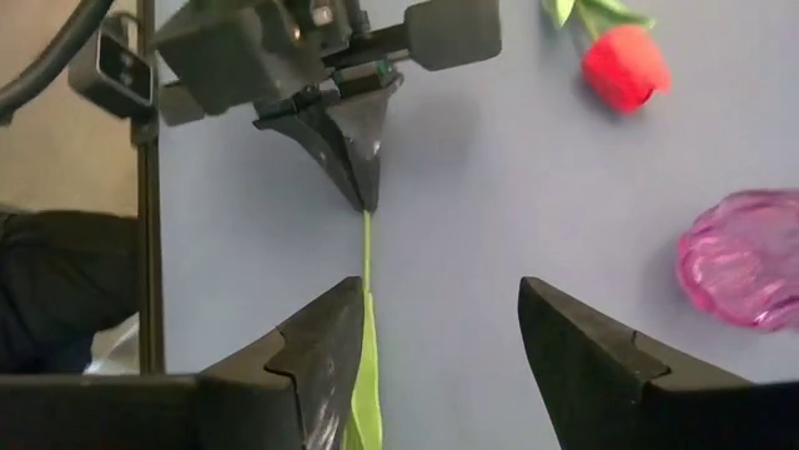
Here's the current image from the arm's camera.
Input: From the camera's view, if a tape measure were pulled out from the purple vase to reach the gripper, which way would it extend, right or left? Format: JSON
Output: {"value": "left"}
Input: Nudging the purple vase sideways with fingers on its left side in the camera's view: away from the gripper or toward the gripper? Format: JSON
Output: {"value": "away from the gripper"}
